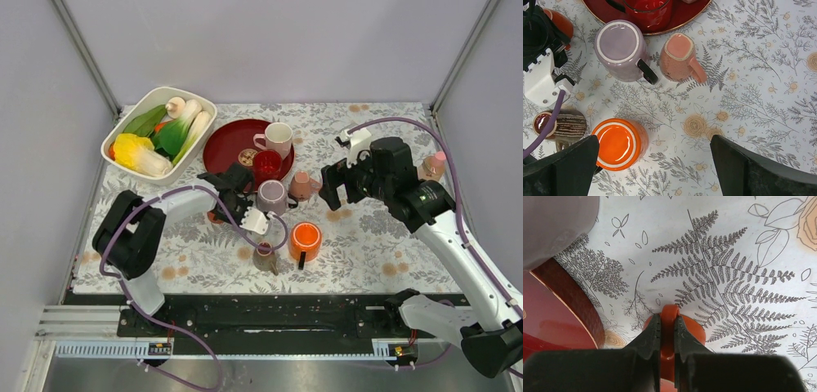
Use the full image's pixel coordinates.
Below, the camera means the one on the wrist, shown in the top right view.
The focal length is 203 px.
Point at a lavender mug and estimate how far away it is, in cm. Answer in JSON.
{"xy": [620, 44], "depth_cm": 32.5}
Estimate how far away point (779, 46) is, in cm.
39.2
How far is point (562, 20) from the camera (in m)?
0.376
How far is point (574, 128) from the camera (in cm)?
36.3
